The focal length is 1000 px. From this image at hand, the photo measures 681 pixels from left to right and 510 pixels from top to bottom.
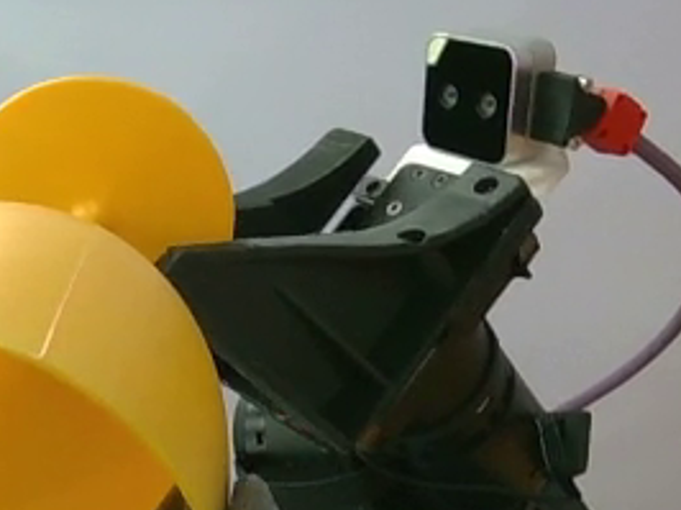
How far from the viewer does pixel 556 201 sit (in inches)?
27.64

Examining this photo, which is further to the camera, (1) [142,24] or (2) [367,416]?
(1) [142,24]

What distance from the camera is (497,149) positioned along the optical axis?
13.74 inches

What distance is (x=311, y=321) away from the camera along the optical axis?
0.890 feet

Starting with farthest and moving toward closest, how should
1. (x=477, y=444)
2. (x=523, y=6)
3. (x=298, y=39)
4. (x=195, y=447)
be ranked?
(x=298, y=39)
(x=523, y=6)
(x=477, y=444)
(x=195, y=447)

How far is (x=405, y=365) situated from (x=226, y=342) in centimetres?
5.9

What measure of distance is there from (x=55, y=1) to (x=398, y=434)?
1.854 feet

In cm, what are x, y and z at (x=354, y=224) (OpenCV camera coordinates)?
(0.4, -0.9, 33.9)

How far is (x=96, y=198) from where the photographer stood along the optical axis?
261 millimetres

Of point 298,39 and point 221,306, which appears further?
point 298,39

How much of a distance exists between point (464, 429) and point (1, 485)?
0.644 feet

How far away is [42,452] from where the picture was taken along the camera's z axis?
16.2 centimetres

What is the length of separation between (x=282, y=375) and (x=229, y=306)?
0.026 metres

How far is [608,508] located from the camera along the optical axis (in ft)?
2.548

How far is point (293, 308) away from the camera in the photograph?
0.268m

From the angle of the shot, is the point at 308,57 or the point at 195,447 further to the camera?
the point at 308,57

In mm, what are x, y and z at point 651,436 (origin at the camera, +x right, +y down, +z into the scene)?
(229, 136, 742)

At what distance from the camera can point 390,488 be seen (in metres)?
0.336

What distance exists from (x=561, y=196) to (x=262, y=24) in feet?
0.786

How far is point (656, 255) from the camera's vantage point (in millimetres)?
693

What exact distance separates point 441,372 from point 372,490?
0.173 ft

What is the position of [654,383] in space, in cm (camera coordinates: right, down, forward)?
(22.4, 9.3, 72.7)

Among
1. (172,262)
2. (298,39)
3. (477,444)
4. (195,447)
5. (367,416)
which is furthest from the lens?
(298,39)
